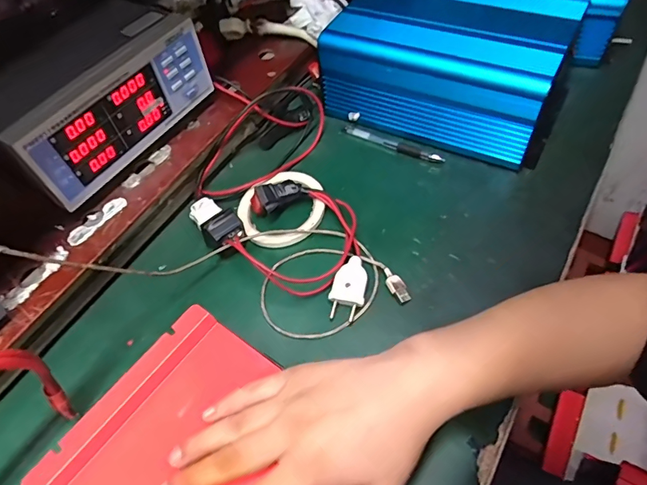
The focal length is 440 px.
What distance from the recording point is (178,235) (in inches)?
18.55

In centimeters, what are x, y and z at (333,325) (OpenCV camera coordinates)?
(0.9, 7.8, 41.0)

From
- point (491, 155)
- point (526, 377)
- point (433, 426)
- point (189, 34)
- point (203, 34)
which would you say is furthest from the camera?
point (203, 34)

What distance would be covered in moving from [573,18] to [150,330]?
1.739 feet

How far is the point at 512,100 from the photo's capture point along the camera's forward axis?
0.43 m

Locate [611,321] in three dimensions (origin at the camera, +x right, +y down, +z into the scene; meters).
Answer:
(0.216, 0.060, 0.333)

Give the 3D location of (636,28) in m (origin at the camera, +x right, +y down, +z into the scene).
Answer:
(0.366, -0.250, 0.520)

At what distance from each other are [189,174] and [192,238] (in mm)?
71

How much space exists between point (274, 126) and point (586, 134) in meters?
0.36

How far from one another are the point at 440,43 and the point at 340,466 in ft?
1.42

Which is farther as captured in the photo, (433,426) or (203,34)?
(203,34)

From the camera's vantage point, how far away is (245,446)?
278mm

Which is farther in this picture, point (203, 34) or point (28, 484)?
point (203, 34)

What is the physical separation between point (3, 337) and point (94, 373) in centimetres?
7.9

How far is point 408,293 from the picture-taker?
0.42 m

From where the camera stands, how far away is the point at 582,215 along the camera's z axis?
0.46 m

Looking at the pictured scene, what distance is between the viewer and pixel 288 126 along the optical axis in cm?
53.9

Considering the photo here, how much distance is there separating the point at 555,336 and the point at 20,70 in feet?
1.87

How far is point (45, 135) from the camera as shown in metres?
0.36

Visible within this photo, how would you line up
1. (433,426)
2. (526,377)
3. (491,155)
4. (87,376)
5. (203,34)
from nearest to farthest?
(433,426) < (526,377) < (87,376) < (491,155) < (203,34)

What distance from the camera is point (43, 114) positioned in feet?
1.19

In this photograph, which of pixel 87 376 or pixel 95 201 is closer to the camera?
pixel 87 376

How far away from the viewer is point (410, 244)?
1.507ft
